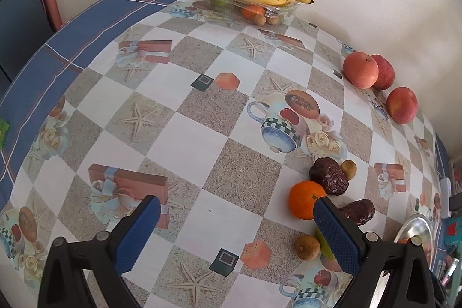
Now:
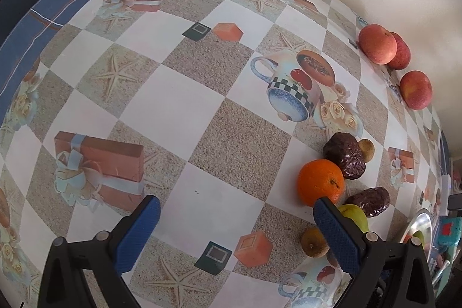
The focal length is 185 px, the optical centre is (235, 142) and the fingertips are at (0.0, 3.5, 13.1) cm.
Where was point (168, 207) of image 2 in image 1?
[188, 223]
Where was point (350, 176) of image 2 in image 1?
[334, 192]
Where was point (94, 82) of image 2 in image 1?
[121, 125]
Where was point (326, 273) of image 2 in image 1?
[322, 276]
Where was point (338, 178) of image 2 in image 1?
[319, 194]
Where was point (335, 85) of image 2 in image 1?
[319, 117]
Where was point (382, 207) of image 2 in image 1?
[367, 216]
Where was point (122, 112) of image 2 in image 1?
[148, 151]
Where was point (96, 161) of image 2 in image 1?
[128, 188]
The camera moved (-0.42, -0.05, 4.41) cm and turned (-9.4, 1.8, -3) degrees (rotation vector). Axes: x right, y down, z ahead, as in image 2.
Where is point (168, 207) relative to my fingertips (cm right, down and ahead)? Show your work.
Same point in image 1: (188, 223)
Lens distortion: too large to triangulate
Depth by eye ≈ 11.8 cm
Right of the camera ≈ -4.7 cm
Down from the camera ≈ 4.6 cm
From the fingertips = (right, down, depth) - fingertips = (-4.7, 4.6, 11.8) - (0.0, 3.5, 13.1) = (-4.7, 1.1, -1.3) cm
If I closed now, would that point be between the fingertips? maybe
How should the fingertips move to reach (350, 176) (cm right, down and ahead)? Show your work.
Same point in image 1: (334, 192)
Lens distortion: too large to triangulate
Depth by eye ≈ 14.2 cm
Right of the camera ≈ 10.4 cm
Down from the camera ≈ 3.1 cm
From the fingertips = (right, down, depth) - fingertips = (10.4, 3.1, 14.2) - (0.0, 3.5, 13.1) = (10.4, -0.4, 1.1) cm
If I closed now, would that point be between the fingertips? no
